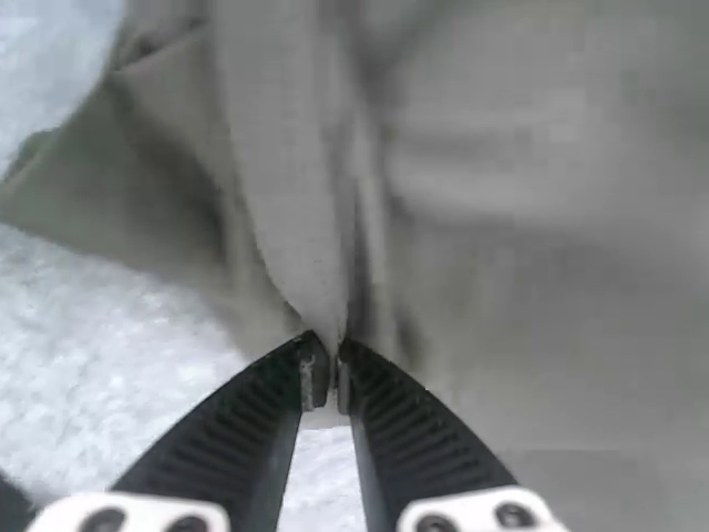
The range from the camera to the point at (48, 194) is 132 mm.
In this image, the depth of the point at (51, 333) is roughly 170 mm.
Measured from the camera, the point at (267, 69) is 114 mm away.
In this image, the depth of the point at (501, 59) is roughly 114 mm.
